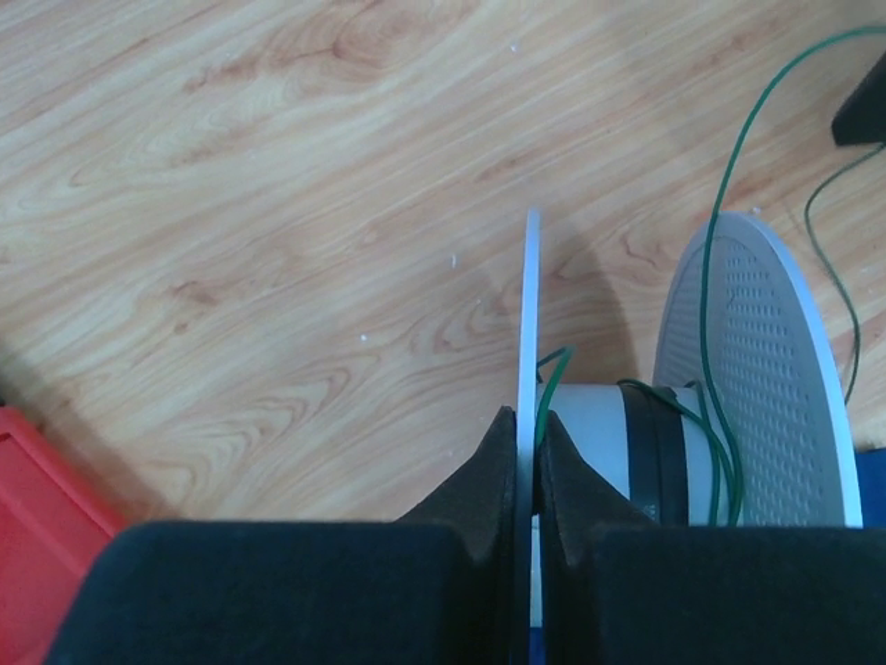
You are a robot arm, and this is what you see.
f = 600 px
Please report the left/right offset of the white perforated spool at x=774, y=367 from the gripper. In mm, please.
62 millimetres to the right
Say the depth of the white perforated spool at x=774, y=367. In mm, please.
about 153 millimetres
